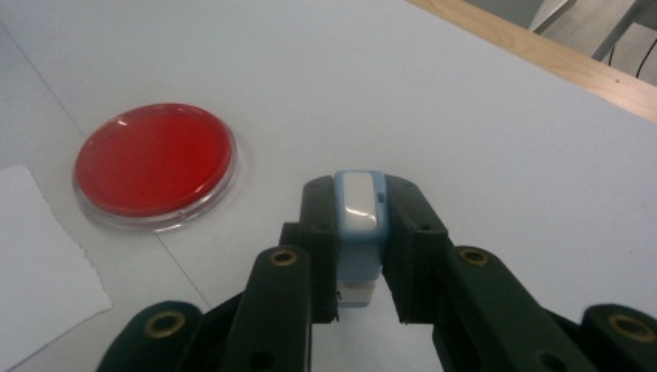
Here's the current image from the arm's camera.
Quick one: is the red-filled petri dish under 4 cm wide?
Answer: no
Distance from camera: which is greater, the white paper sheet or the red-filled petri dish?
Answer: the red-filled petri dish
